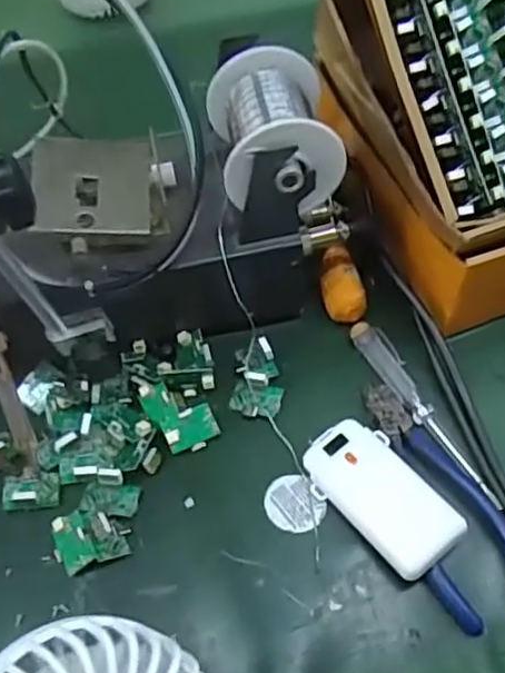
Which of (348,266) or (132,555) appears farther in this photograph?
(348,266)

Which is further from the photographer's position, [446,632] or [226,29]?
[226,29]

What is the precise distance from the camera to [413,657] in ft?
1.13

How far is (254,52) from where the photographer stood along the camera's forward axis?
396mm

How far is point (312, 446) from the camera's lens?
1.313 ft

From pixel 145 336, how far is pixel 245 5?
0.54 metres

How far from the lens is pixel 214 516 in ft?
1.28

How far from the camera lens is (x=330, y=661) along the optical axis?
0.34m

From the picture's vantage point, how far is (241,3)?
33.06 inches

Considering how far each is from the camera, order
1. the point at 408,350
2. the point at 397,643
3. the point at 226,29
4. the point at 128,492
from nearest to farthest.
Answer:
the point at 397,643
the point at 128,492
the point at 408,350
the point at 226,29

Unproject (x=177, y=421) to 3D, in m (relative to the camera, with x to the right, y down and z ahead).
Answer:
(-0.044, 0.050, 0.411)

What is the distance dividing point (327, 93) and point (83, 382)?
24.6 centimetres

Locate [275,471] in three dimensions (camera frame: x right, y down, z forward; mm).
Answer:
(13, 78, 401)

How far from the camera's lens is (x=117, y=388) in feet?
1.43

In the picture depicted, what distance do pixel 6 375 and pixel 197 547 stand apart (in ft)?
0.48

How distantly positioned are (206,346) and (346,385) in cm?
9.0

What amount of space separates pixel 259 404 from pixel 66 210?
0.15m

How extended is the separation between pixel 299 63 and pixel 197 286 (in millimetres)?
147

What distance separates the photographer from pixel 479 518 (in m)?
0.38

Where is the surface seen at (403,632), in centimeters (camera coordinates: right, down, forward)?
(7.8, 15.4, 35.1)

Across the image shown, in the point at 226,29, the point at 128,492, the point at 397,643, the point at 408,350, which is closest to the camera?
the point at 397,643

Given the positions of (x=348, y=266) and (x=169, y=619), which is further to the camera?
(x=348, y=266)

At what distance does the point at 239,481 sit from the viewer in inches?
15.72
